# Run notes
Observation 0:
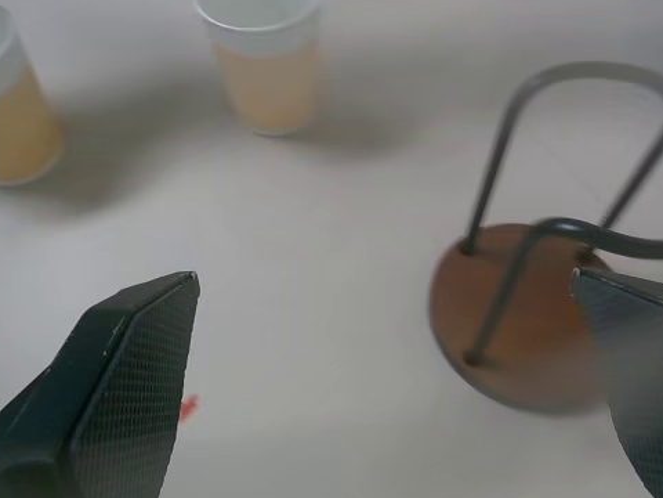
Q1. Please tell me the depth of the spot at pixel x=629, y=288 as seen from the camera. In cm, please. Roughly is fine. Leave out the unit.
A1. 9

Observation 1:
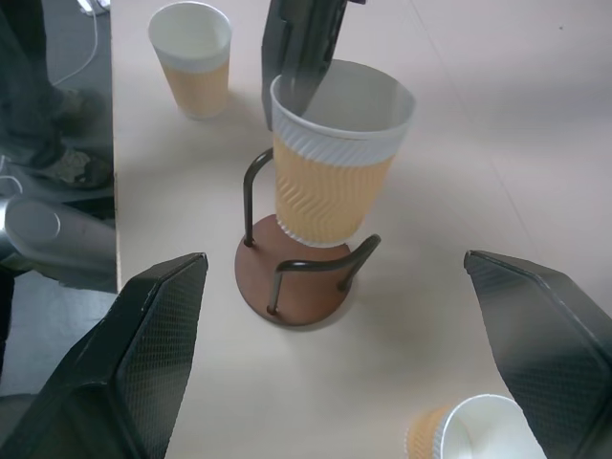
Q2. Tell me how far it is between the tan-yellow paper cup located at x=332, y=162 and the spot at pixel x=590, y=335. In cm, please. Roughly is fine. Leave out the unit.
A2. 13

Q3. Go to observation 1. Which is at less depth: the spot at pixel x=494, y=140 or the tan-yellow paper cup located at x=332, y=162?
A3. tan-yellow paper cup located at x=332, y=162

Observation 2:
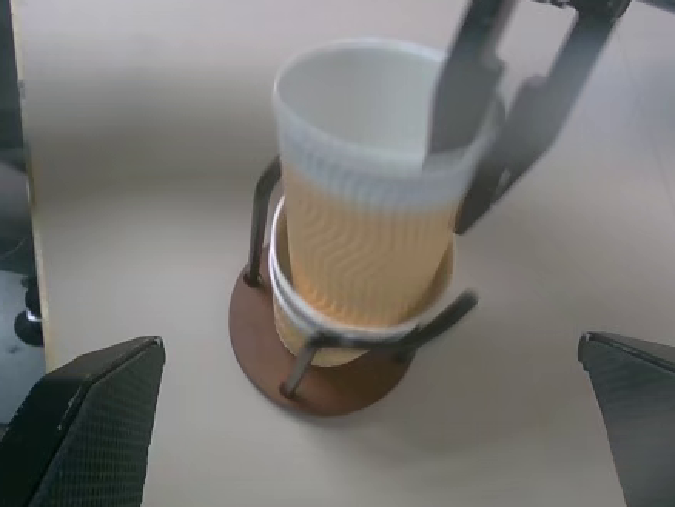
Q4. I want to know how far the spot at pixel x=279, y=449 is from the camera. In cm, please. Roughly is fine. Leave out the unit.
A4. 32

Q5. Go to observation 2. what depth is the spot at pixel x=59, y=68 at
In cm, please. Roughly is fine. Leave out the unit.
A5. 35

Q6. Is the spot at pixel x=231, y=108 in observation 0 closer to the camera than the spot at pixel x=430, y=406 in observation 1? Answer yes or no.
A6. No

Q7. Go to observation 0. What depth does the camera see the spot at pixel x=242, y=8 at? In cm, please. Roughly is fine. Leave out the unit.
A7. 31

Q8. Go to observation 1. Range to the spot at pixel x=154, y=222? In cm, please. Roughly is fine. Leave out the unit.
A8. 33

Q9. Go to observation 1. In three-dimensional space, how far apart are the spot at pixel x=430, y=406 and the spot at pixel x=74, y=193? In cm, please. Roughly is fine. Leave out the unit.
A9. 106

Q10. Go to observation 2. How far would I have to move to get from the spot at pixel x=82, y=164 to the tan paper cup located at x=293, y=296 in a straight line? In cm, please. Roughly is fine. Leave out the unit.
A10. 17

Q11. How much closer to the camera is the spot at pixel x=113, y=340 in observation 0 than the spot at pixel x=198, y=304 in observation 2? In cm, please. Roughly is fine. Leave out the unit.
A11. 26

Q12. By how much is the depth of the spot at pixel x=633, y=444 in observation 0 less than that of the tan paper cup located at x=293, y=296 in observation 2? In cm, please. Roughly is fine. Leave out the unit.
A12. 16

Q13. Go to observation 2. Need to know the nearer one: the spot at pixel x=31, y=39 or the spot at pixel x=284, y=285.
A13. spot at pixel x=284, y=285

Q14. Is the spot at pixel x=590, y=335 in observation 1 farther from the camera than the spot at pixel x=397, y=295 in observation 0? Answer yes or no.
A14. No

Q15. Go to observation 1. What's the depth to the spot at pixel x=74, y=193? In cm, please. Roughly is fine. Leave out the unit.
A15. 103

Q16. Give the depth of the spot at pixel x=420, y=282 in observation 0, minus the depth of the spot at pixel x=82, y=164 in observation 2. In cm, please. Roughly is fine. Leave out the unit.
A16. -5

